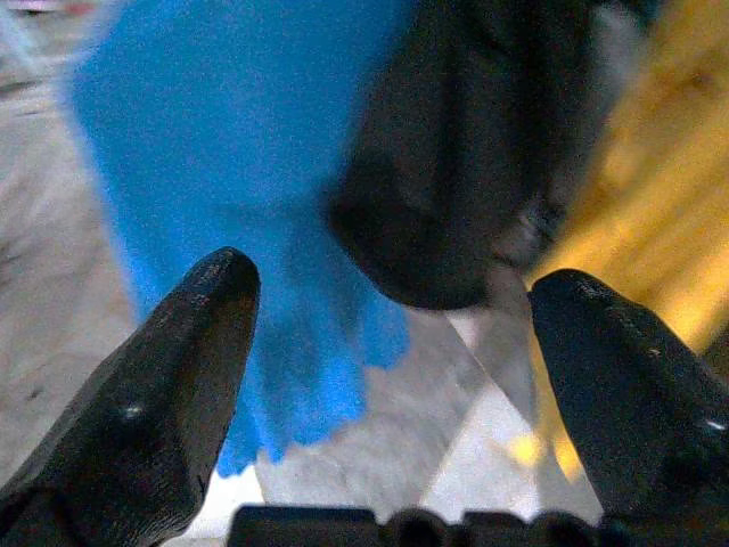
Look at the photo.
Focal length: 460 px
Prompt: Could you estimate how far the point at x=469, y=401 is from the camera?
A: 84 centimeters B: 162 centimeters C: 43 centimeters
Response: A

Prompt: Which of the point at x=674, y=382 or the point at x=656, y=158 is the shorter distance from the camera?
A: the point at x=656, y=158 B: the point at x=674, y=382
Response: B

Prompt: the point at x=29, y=335 or the point at x=630, y=497 nearer to camera
A: the point at x=630, y=497 B: the point at x=29, y=335
Response: A

Prompt: Determine the distance from the point at x=387, y=437 to the point at x=29, y=335.
A: 286 centimeters B: 71 centimeters C: 142 centimeters D: 577 centimeters
Response: B

Prompt: Straight-line distance, the point at x=416, y=475 to the point at x=674, y=382?
A: 159 centimeters B: 76 centimeters C: 36 centimeters
Response: B

Prompt: Tell me the distance between the camera and the point at x=387, y=437.
A: 79 centimeters B: 114 centimeters
Response: A

Prompt: Estimate the camera's range to the point at x=416, y=475.
A: 362 centimeters B: 75 centimeters C: 165 centimeters D: 34 centimeters
Response: B

Prompt: How far is the point at x=656, y=158 from the point at x=469, y=401?
A: 57 centimeters B: 82 centimeters
Response: A

